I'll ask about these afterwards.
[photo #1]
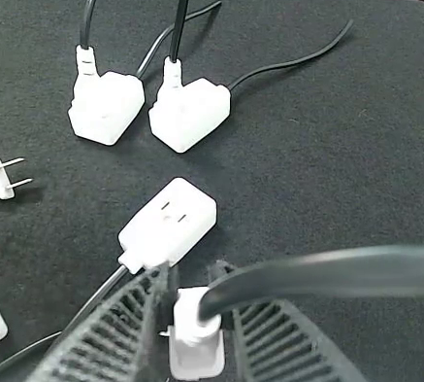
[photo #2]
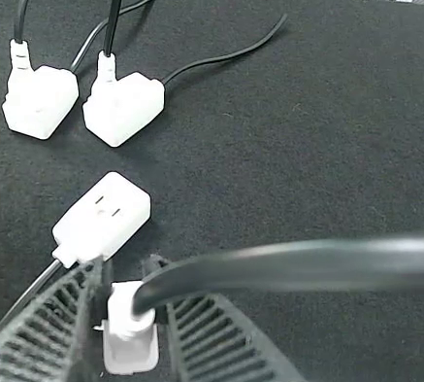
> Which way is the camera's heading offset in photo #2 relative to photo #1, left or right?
Right
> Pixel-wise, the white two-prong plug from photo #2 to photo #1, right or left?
Right
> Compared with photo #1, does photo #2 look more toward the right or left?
Right
